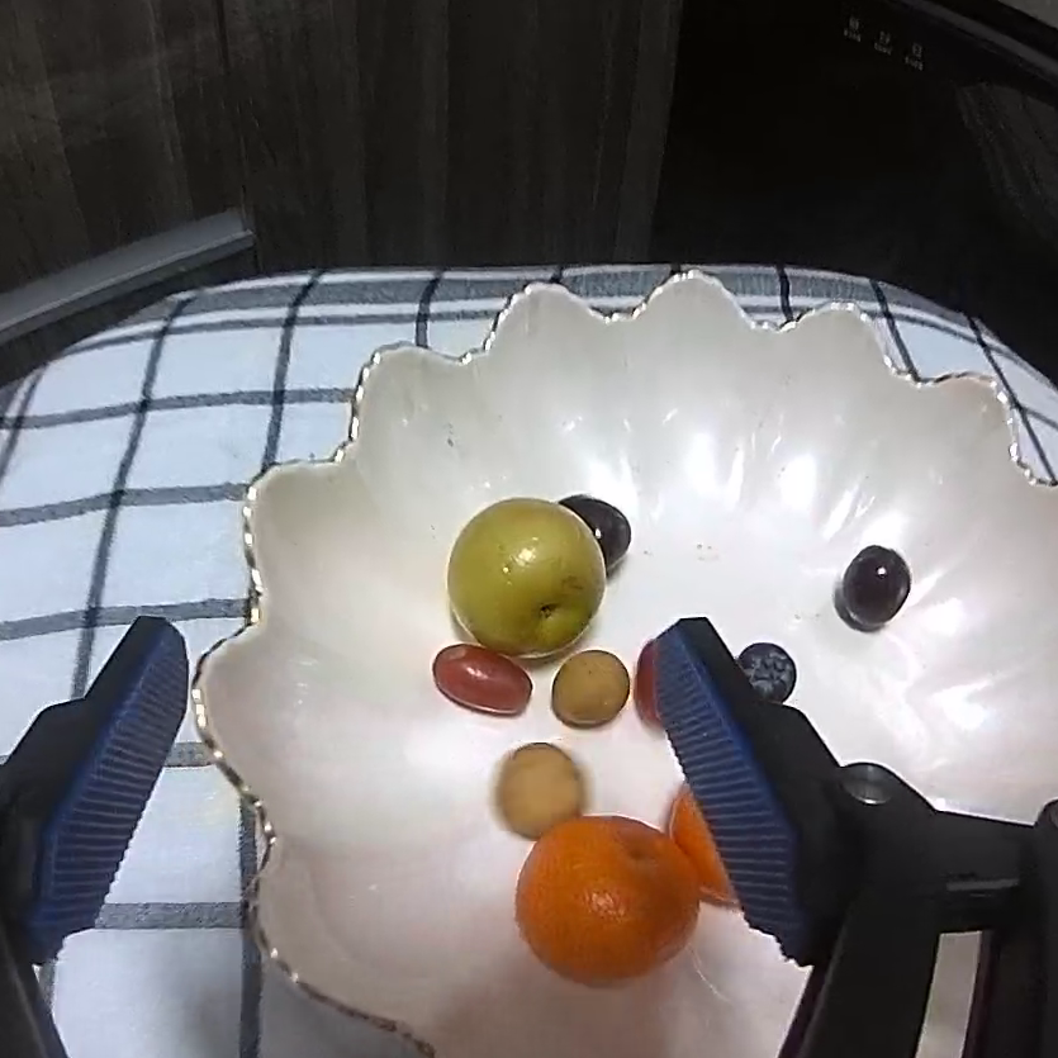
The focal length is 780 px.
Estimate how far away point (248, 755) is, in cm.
16.7
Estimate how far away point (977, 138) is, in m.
0.41
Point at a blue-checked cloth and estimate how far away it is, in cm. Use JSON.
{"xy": [127, 479], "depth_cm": 30.2}
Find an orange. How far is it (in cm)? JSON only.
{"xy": [608, 895], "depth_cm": 15.2}
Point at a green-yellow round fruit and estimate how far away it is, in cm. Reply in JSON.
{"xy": [526, 587], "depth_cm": 21.7}
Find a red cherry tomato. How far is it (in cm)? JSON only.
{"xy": [480, 679], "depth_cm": 22.3}
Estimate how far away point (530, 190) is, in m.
0.71
